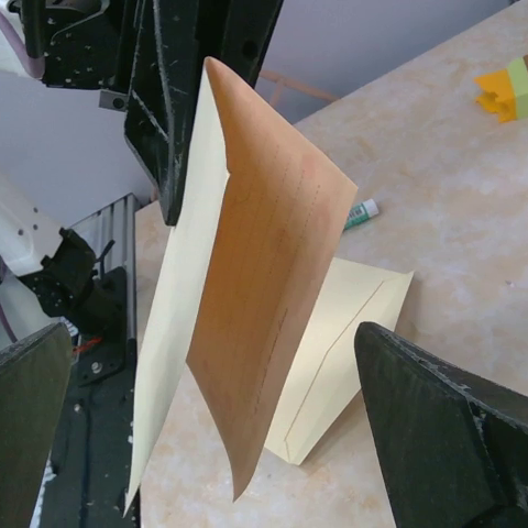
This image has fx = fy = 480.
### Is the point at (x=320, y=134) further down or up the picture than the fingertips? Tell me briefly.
In the picture, the point at (x=320, y=134) appears further up.

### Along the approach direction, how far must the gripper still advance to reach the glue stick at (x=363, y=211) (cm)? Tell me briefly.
Estimated 32.7 cm.

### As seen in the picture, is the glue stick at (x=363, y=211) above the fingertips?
Yes.

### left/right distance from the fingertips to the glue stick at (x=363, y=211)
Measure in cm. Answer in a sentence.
It's 16.5 cm right.

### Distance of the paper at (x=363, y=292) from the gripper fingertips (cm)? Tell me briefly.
Estimated at 37.8 cm.

